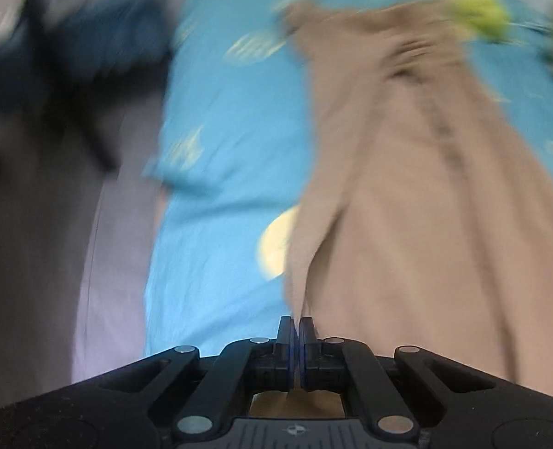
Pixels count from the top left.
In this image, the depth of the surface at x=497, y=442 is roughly 1.7 inches.
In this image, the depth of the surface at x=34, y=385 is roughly 23.1 inches.
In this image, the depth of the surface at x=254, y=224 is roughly 11.1 inches.
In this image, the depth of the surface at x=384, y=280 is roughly 9.4 inches.
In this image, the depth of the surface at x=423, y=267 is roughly 9.6 inches.
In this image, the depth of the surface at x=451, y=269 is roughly 9.4 inches.
